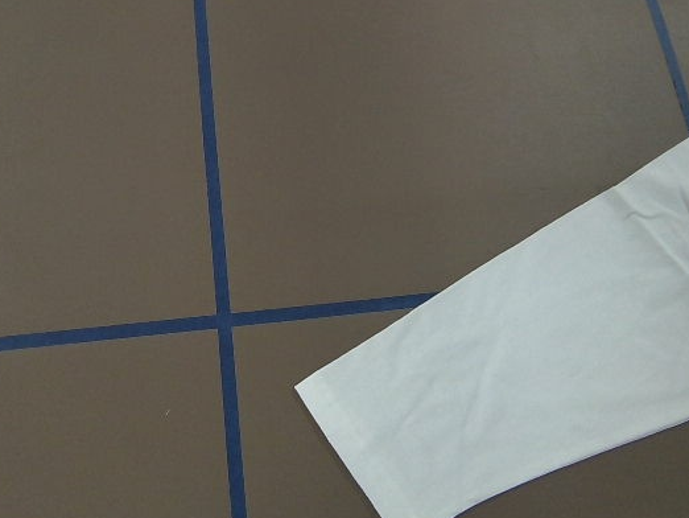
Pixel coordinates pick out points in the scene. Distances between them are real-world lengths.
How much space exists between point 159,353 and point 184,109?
7.59 inches

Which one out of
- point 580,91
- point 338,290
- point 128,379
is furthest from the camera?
point 580,91

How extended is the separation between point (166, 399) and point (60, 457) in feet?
0.255

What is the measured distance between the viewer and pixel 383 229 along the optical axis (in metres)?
0.470

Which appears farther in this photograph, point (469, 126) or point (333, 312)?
point (469, 126)

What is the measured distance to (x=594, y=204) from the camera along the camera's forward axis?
1.621 ft

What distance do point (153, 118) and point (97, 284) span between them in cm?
13.8

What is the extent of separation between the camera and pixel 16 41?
48.3 centimetres

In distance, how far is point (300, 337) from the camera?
1.442 ft

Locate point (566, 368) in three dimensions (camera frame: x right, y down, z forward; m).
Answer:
(0.162, 0.079, 0.453)

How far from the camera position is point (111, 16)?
0.498 m

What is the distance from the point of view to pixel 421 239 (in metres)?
0.471

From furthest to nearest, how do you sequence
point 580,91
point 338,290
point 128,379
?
point 580,91
point 338,290
point 128,379

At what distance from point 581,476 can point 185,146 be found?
0.376 metres

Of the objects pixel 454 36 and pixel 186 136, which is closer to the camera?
pixel 186 136

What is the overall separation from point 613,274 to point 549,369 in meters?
0.092

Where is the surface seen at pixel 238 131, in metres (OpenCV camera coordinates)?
(-0.084, -0.100, 0.481)

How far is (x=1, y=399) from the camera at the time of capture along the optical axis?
40.5 cm

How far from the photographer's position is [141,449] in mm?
406

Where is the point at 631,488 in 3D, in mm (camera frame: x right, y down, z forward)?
(200, 160, 433)

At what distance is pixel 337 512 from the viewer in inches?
16.08

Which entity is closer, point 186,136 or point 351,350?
point 351,350
